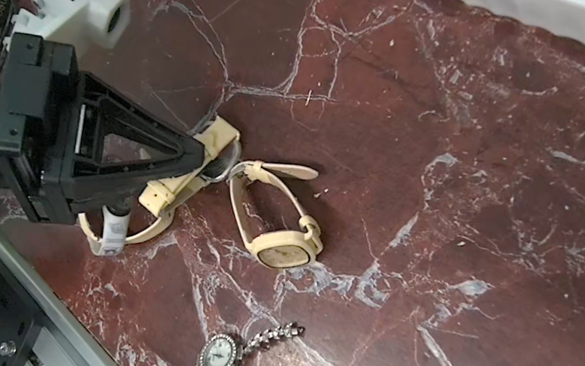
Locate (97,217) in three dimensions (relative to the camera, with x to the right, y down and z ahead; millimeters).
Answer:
(-137, 24, 357)

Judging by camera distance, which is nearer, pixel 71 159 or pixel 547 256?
pixel 547 256

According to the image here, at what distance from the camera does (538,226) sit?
240mm

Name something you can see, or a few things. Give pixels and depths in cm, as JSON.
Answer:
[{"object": "white tag", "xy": [113, 226], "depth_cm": 34.1}]

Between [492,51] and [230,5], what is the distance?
0.190 metres

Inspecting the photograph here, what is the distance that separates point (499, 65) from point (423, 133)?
0.162ft

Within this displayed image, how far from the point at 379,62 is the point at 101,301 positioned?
259 millimetres

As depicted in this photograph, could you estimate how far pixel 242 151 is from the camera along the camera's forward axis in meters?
0.340

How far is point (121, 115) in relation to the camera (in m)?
0.299

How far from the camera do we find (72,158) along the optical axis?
0.872ft

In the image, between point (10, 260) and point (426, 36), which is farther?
point (10, 260)

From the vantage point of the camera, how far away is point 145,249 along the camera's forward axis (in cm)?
36.7

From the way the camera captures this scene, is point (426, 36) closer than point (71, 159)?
No

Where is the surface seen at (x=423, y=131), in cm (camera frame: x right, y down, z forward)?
(7.2, -2.6, 28.0)

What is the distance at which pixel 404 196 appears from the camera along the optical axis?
0.909ft

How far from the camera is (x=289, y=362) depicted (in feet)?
0.955

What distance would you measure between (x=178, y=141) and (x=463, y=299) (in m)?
0.182

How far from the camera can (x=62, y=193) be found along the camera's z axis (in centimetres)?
26.9
